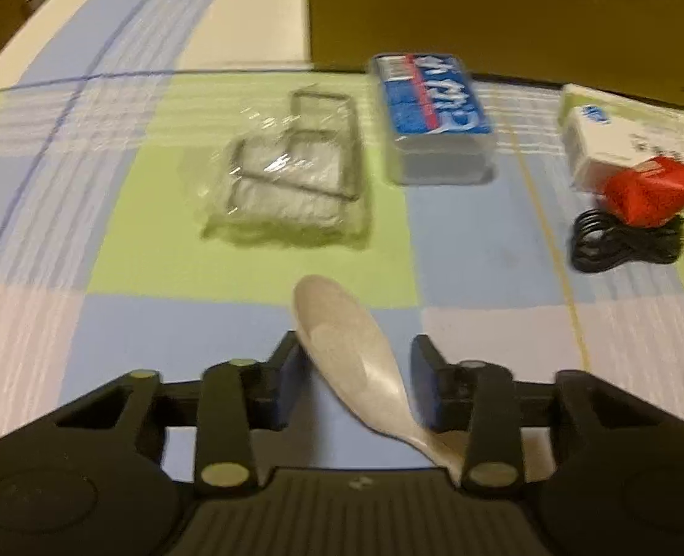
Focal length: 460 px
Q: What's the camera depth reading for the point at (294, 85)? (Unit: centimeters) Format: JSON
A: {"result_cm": 26.4}
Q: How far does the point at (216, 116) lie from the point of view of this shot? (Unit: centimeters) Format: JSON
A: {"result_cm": 25.0}
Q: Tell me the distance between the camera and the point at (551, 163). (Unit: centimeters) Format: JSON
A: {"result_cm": 23.5}
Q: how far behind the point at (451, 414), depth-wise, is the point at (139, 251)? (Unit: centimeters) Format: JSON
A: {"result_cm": 9.7}
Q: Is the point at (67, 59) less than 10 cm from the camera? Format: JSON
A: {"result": false}
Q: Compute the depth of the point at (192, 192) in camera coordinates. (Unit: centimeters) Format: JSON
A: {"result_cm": 21.9}
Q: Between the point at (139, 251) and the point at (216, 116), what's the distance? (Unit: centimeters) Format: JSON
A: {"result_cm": 9.8}
